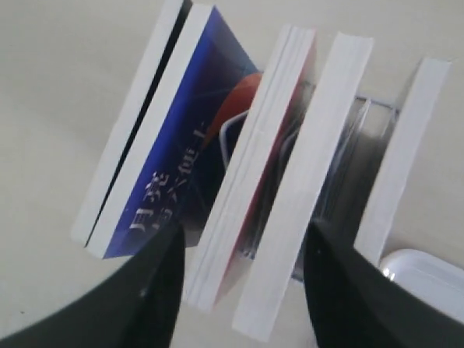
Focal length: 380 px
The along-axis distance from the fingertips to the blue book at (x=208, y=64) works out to 4.6 inches.
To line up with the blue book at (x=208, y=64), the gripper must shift left.
